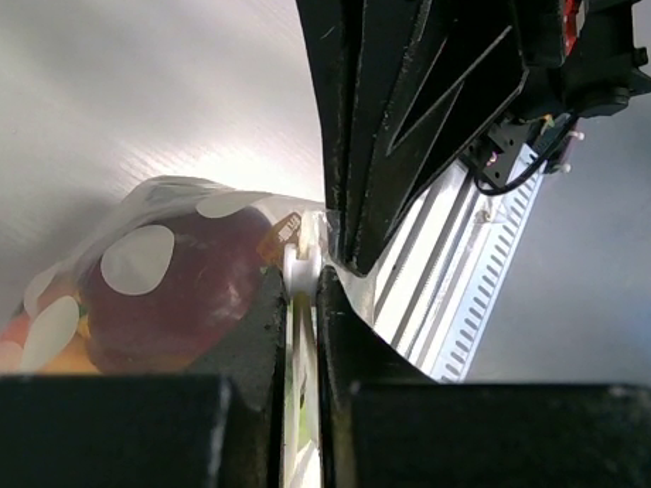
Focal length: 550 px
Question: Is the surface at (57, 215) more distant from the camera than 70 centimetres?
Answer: No.

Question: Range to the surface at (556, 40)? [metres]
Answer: About 0.152 metres.

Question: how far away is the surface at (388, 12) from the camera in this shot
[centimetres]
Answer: About 12.9 centimetres.

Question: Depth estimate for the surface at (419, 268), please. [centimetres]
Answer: About 47.4 centimetres.

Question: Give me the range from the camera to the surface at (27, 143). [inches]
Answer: About 12.5 inches.

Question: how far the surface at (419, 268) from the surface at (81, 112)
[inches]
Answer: About 11.4 inches.

